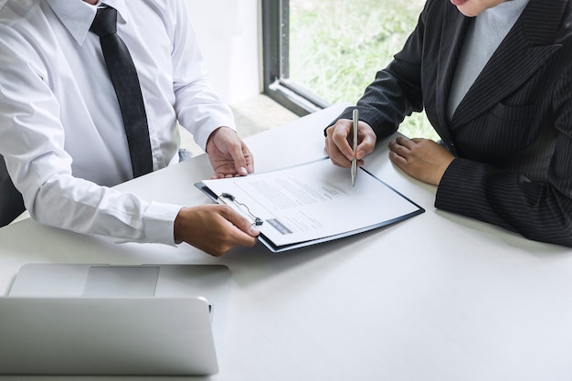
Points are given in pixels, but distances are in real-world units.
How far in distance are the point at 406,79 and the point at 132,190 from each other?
0.75 meters

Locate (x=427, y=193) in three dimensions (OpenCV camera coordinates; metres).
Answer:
(0.31, 0.01, 1.42)

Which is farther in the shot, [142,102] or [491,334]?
[142,102]

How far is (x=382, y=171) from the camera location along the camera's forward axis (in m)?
1.48

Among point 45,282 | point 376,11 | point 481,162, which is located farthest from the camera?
point 376,11

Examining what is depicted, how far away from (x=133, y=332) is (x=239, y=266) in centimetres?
33

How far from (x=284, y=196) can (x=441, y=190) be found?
33cm

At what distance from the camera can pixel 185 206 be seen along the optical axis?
1.36m

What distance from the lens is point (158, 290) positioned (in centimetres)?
116

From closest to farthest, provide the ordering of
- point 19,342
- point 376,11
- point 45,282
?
point 19,342, point 45,282, point 376,11

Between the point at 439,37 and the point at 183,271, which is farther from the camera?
the point at 439,37

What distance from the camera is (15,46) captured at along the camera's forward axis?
1.33 meters

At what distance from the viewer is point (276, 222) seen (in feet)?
4.19

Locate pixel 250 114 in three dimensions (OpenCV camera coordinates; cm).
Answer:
(-18, -38, 329)

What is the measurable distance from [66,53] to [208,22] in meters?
1.64

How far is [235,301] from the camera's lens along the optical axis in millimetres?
1144

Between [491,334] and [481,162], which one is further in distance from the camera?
[481,162]

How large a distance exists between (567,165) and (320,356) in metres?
0.60

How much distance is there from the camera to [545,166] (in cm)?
136

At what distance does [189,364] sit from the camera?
3.24 feet

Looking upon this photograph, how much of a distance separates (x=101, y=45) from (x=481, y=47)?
0.85 meters

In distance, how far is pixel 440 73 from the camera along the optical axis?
153cm

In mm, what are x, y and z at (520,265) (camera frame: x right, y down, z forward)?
(437, 140, 1214)
